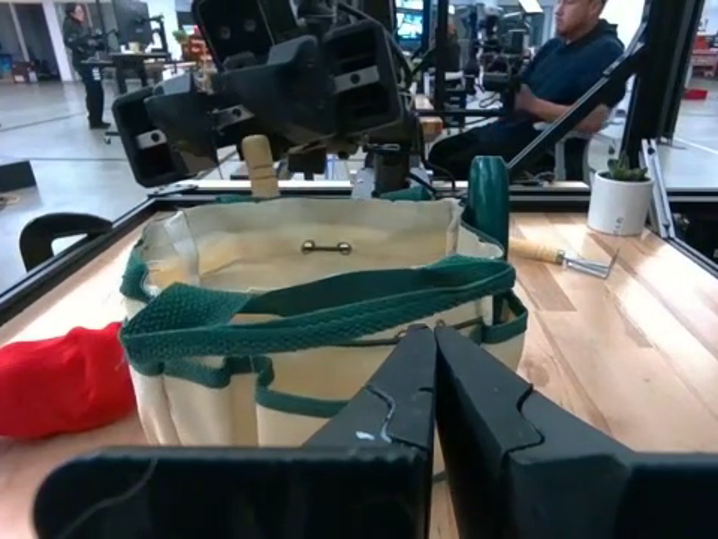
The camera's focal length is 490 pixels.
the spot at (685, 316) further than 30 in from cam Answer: no
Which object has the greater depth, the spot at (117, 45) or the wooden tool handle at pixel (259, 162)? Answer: Probably the spot at (117, 45).
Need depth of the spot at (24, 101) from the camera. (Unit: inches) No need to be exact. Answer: Estimated at 188 in.
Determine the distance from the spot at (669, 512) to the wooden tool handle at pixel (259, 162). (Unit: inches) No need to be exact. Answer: About 12 in, straight-line.
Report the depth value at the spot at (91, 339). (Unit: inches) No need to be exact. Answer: Its depth is about 13 in.
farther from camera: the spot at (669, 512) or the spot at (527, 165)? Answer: The spot at (527, 165) is deeper.
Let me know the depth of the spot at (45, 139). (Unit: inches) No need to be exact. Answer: 182 in from the camera.
